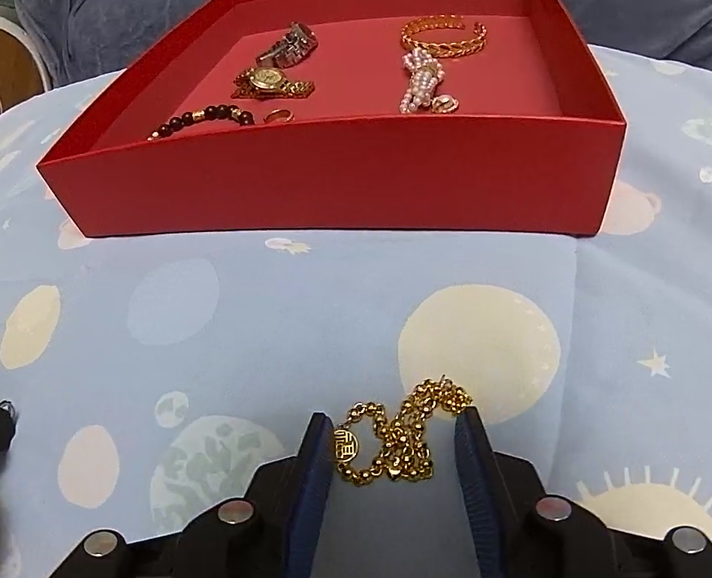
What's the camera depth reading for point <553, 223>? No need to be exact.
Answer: ~0.15 metres
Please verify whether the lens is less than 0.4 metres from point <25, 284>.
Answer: yes
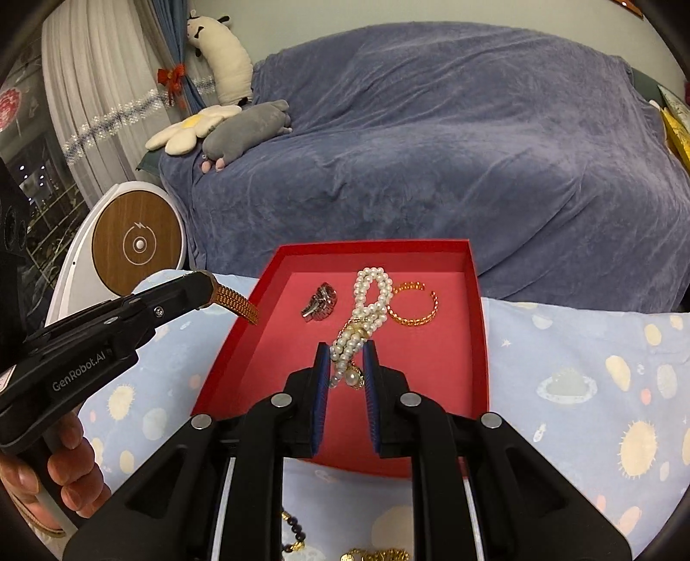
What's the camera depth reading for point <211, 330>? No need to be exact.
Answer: ~0.32 metres
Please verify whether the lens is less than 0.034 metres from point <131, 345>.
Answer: no
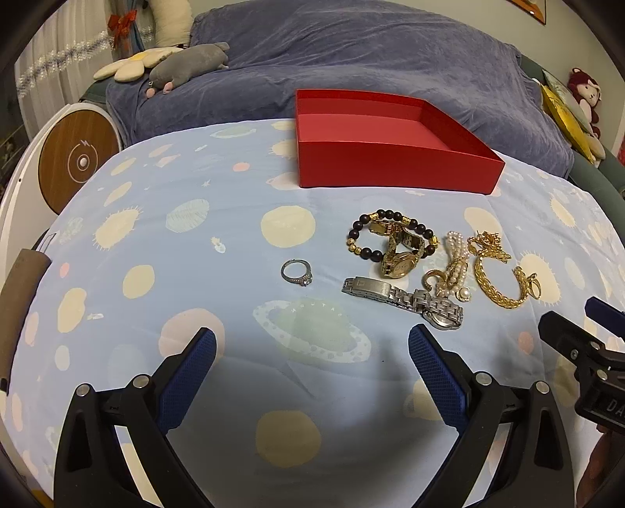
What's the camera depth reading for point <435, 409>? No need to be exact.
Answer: ~0.11 metres
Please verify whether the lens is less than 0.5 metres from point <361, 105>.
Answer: yes
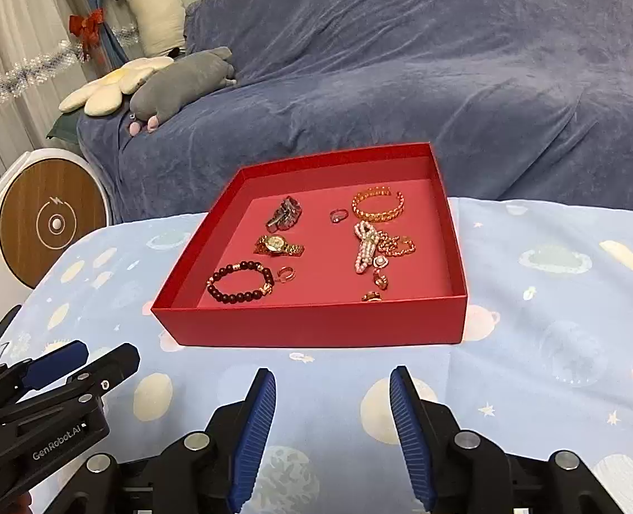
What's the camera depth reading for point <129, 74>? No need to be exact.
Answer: ~1.06 metres
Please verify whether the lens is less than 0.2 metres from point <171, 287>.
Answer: no
